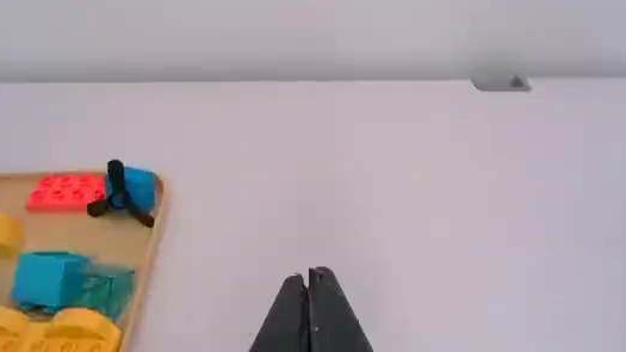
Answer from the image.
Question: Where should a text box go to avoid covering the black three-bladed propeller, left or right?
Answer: right

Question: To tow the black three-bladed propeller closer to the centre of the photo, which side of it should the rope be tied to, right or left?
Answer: right

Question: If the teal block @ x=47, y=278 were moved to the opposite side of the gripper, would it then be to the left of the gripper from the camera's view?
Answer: no

